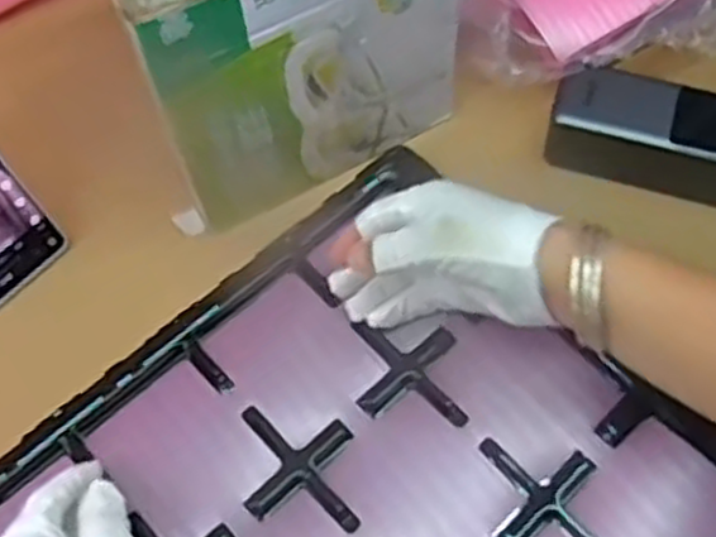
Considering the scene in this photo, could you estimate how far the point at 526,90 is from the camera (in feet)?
2.067

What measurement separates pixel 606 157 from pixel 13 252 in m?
0.382

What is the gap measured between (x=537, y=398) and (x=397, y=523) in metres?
0.104

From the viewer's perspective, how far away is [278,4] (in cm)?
47.7

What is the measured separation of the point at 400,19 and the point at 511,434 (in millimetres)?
242

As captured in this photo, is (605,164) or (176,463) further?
(605,164)

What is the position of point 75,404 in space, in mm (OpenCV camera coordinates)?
(-158, 76, 556)

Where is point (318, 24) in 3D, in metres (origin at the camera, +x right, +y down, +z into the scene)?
(-0.021, -0.131, 0.506)

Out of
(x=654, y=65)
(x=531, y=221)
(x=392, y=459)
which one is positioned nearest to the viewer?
(x=531, y=221)

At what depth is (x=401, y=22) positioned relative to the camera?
0.541 meters

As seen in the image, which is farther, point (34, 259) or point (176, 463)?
point (34, 259)

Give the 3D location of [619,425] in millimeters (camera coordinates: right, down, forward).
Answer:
(145, 86, 532)

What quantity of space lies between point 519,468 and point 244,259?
0.204 meters

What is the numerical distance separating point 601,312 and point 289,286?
19.9 cm

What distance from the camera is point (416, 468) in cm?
53.3

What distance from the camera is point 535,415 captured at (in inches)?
21.22

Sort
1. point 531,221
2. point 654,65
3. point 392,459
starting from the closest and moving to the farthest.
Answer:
point 531,221 < point 392,459 < point 654,65

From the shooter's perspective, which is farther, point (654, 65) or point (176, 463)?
point (654, 65)

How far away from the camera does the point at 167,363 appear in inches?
22.33

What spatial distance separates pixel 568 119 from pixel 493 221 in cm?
13.6

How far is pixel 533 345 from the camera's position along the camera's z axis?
1.838 ft

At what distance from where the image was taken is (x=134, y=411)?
0.557m

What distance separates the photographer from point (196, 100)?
0.505 m
